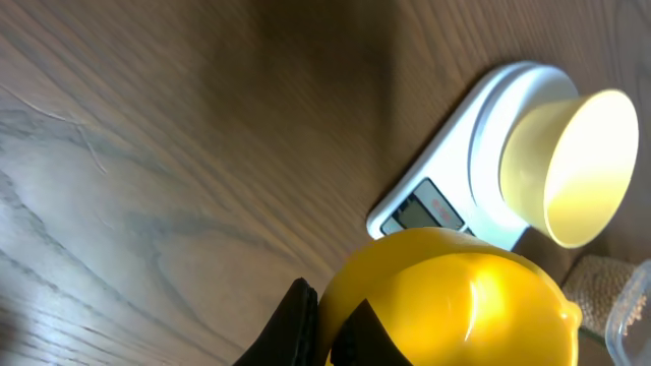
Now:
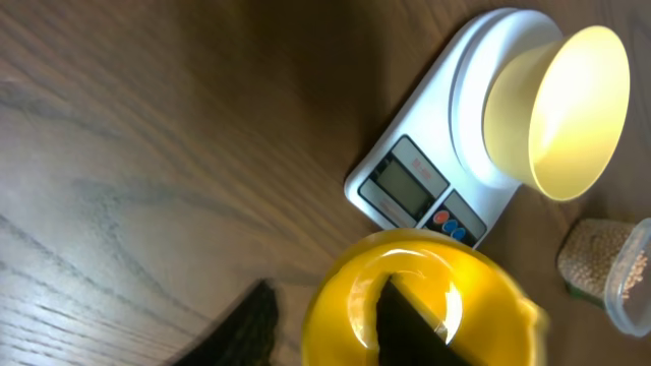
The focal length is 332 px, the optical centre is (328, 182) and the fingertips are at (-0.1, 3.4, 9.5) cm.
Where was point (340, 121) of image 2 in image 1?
[364, 162]
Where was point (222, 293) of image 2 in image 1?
[249, 321]
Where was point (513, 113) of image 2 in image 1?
[528, 162]
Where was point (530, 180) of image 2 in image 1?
[541, 225]
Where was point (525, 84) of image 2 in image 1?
[541, 137]
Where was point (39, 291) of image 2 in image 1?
[85, 313]
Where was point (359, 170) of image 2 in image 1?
[382, 208]
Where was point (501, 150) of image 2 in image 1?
[515, 195]
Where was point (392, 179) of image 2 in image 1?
[412, 217]
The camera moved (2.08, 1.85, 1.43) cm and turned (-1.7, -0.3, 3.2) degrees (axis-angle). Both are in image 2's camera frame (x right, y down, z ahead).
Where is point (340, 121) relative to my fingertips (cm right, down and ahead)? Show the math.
In image 1: (364, 162)
Lens distortion: small
With the camera's turn undone = (364, 162) rotated by (1.7, 0.3, -3.2) degrees = (364, 150)
Parallax in y = 150 - 121 = 29 px
Pixels from centre = 150 - 182 = -32 px
Depth = (focal length × move down - pixels from centre × move ahead) / parallax = (332 × 1.85 - (-32) × 1.43) / 29 = (614.2 - (-45.76)) / 29 = 659.96 / 29 = 22.8 cm
Right of the camera = (x - centre x) × depth / focal length = (340 - 328) × 22.8 / 332 = 0.8 cm
Down from the camera = (y - centre y) × depth / focal length = (121 - 182) × 22.8 / 332 = -4.2 cm
From the fingertips = (right, down, depth) - fingertips = (0.8, -4.2, 22.8) - (-0.1, 3.4, 9.5) = (0.9, -7.6, 13.3) cm
Between the fingers? no
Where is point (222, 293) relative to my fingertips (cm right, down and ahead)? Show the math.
In image 1: (249, 321)
Lens distortion: small
With the camera's turn undone = (249, 321) rotated by (1.7, 0.3, -3.2) degrees = (259, 313)
Parallax in x = 259 - 222 = 37 px
Pixels from centre = 259 - 328 = -69 px
Depth = (focal length × move right - pixels from centre × move ahead) / parallax = (332 × 2.08 - (-69) × 1.43) / 37 = (690.56 - (-98.67)) / 37 = 789.23 / 37 = 21.3 cm
Right of the camera = (x - centre x) × depth / focal length = (222 - 328) × 21.3 / 332 = -6.8 cm
Down from the camera = (y - centre y) × depth / focal length = (293 - 182) × 21.3 / 332 = 7.1 cm
From the fingertips = (right, down, depth) - fingertips = (-6.8, 7.1, 21.3) - (-0.1, 3.4, 9.5) = (-6.7, 3.7, 11.8) cm
Between the fingers? no
